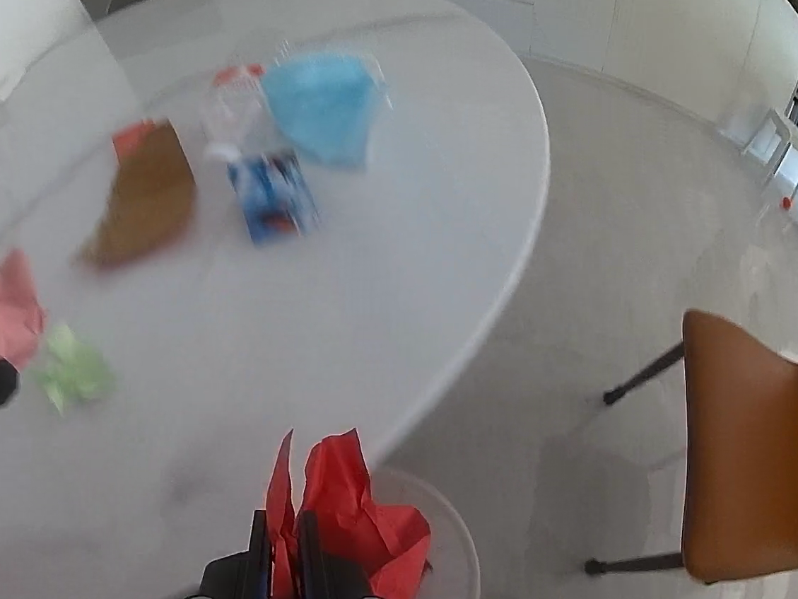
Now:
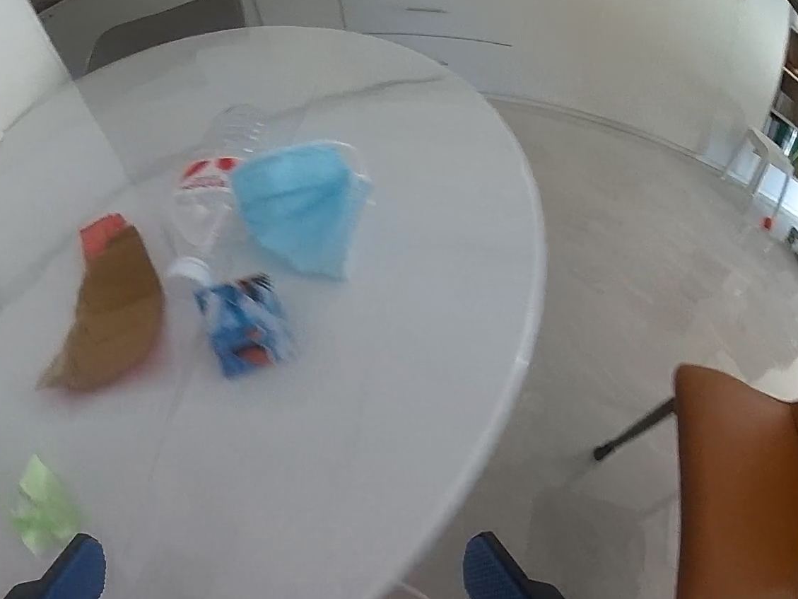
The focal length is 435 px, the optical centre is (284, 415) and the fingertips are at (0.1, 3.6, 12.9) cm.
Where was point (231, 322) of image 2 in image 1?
[260, 193]
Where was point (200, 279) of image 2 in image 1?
[232, 158]
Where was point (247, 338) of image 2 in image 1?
[275, 207]
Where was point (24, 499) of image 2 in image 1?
[52, 359]
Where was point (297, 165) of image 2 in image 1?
[323, 71]
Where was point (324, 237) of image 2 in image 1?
[347, 129]
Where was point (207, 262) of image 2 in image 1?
[238, 146]
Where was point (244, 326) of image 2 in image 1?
[272, 196]
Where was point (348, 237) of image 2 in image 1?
[369, 131]
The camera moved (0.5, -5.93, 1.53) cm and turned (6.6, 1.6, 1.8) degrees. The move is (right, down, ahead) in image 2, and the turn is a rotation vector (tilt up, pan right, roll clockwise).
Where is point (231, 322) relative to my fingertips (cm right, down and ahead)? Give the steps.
Match in image 1: (260, 193)
Lens distortion: too large to triangulate
Depth by eye ≈ 26.9 cm
Right of the camera ≈ -3.3 cm
Down from the camera ≈ -5.9 cm
From the fingertips = (right, down, depth) − fingertips = (-3.3, -5.9, 26.9) − (0.1, 3.6, 12.9) = (-3.4, -9.5, 14.0) cm
Between the fingers? no
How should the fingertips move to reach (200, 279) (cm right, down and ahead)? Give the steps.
Match in image 1: (232, 158)
Lens distortion: too large to triangulate
Depth by eye ≈ 27.8 cm
Right of the camera ≈ -5.6 cm
Down from the camera ≈ -9.1 cm
From the fingertips = (right, down, depth) − fingertips = (-5.6, -9.1, 27.8) − (0.1, 3.6, 12.9) = (-5.7, -12.7, 14.9) cm
Between the fingers? no
